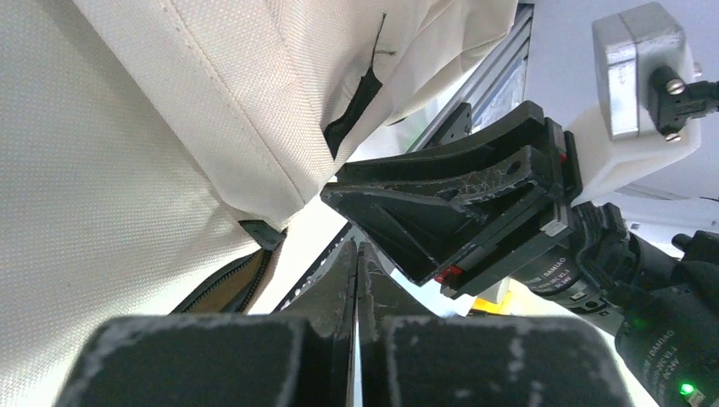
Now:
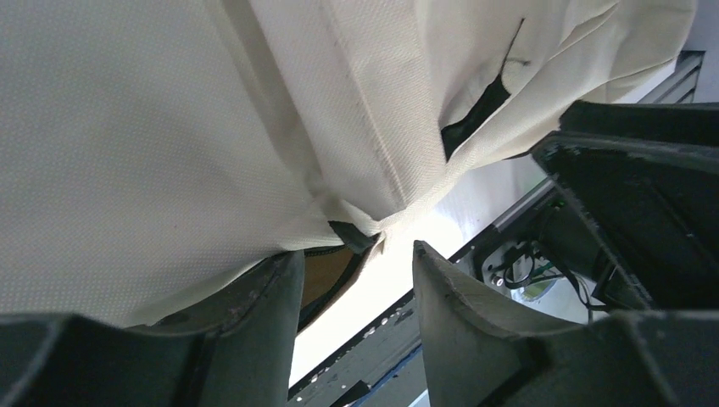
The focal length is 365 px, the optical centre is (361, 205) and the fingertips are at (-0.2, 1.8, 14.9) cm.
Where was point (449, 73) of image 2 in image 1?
[327, 71]
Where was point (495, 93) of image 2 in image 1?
[369, 85]
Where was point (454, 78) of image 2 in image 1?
[332, 74]
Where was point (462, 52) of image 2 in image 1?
[336, 51]
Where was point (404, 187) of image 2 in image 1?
[299, 190]
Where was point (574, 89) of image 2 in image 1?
[434, 66]
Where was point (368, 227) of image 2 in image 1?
[277, 223]
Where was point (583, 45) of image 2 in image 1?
[437, 22]
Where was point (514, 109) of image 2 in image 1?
[385, 94]
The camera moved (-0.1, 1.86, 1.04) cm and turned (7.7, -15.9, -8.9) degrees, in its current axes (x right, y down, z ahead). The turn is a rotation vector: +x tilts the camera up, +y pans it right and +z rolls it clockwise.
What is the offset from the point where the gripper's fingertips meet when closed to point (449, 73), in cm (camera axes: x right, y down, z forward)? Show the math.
Match in image 1: (327, 71)
Lens distortion: small
With the camera's turn undone = (327, 71) rotated by (-7.7, 15.9, 8.9) degrees = (445, 127)
Disparity in y = 127 - 73 = 54 px
Pixels from centre = 127 - 205 = -78 px
Depth = (focal length · move down - pixels from centre · move ahead) / disparity = (365 · 1.86 - (-78) · 1.04) / 54 = (678.9 - (-81.12)) / 54 = 760.02 / 54 = 14.1 cm
Right of the camera = (x - centre x) · depth / focal length = (449 - 361) · 14.1 / 365 = 3.4 cm
Down from the camera = (y - centre y) · depth / focal length = (73 - 205) · 14.1 / 365 = -5.1 cm
Offset = (right, down, depth) - fingertips = (3.4, -5.1, 14.1) - (-0.2, 1.8, 14.9) = (3.6, -6.9, -0.8) cm
Is that point where the fingertips would close? no
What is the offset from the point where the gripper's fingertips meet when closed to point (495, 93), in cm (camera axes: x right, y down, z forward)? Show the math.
Match in image 1: (369, 85)
Lens distortion: small
With the camera's turn undone = (369, 85) rotated by (-7.7, 15.9, 8.9) degrees = (487, 143)
Disparity in y = 143 - 93 = 50 px
Pixels from centre = 143 - 205 = -62 px
Depth = (focal length · move down - pixels from centre · move ahead) / disparity = (365 · 1.86 - (-62) · 1.04) / 50 = (678.9 - (-64.48)) / 50 = 743.38 / 50 = 14.9 cm
Right of the camera = (x - centre x) · depth / focal length = (495 - 361) · 14.9 / 365 = 5.5 cm
Down from the camera = (y - centre y) · depth / focal length = (93 - 205) · 14.9 / 365 = -4.6 cm
Offset = (right, down, depth) - fingertips = (5.5, -4.6, 14.9) - (-0.2, 1.8, 14.9) = (5.7, -6.4, 0.0) cm
Is that point where the fingertips would close? no
